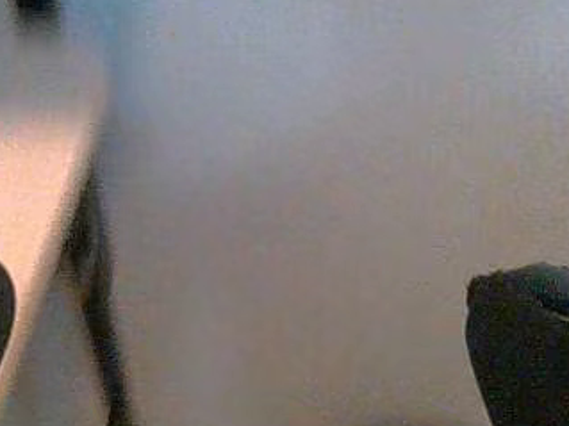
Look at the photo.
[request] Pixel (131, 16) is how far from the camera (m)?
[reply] 0.421 meters
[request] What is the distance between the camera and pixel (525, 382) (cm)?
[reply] 9.1 centimeters
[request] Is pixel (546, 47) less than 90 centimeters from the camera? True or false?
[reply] true
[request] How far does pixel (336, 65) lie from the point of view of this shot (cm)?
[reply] 45.2 centimeters
